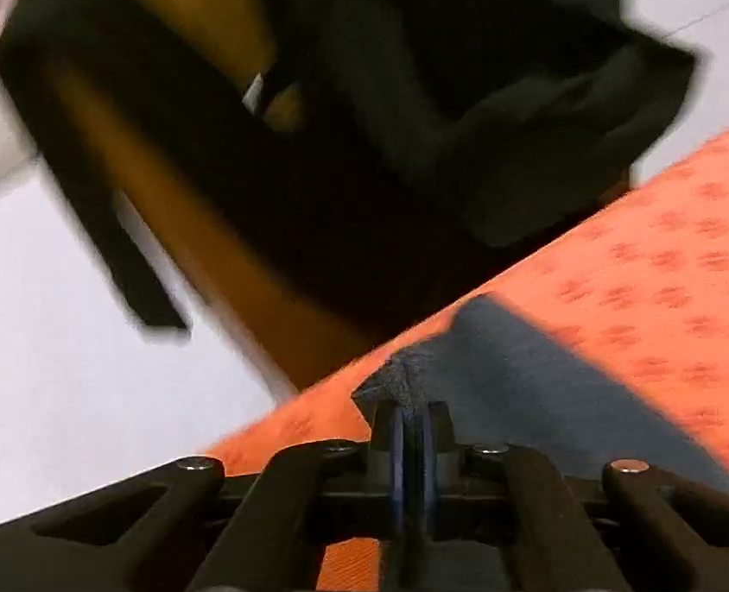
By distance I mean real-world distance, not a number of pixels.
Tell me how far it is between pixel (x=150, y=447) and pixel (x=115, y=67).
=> Roughly 99.6 cm.
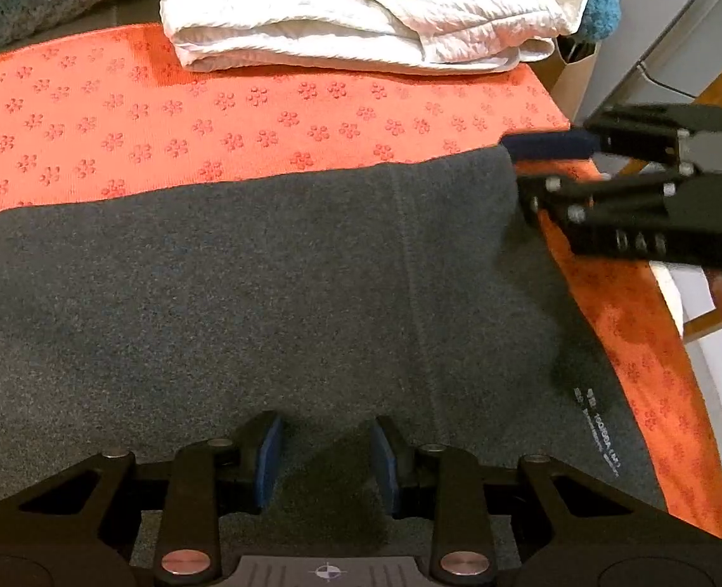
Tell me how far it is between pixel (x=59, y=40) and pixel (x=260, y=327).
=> Roughly 23.6 cm.
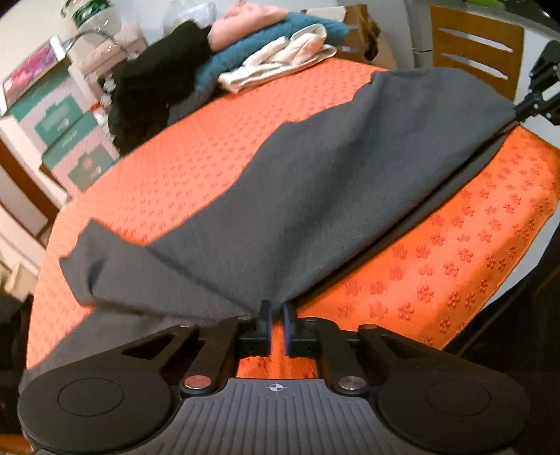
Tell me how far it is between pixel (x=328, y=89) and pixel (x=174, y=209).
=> Roughly 32.6 cm.
